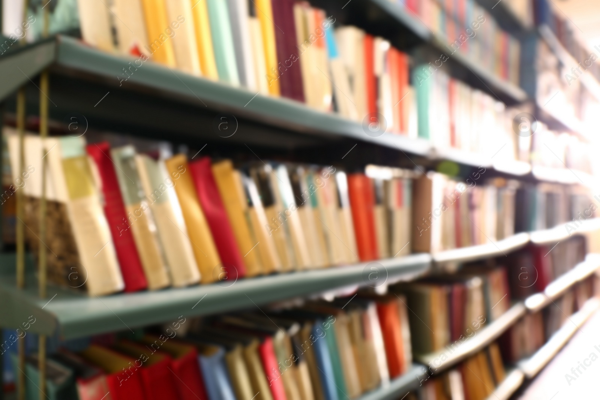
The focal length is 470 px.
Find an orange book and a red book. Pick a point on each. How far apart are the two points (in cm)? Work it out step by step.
Orange book: pixel (363, 215), depth ≈ 105.6 cm
Red book: pixel (118, 218), depth ≈ 65.4 cm
Difference in the image plane ≈ 39.6 cm
Depth difference = 105.6 - 65.4 = 40.2 cm
Distance = √(difference in the image plane² + depth difference²) = √(39.6² + 40.2²) = 56.4 cm
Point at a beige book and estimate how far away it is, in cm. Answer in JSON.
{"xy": [86, 216], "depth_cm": 61.2}
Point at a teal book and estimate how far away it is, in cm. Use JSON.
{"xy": [423, 97], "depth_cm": 127.5}
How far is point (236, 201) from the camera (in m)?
0.785
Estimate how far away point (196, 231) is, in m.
0.728
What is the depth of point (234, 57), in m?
0.788
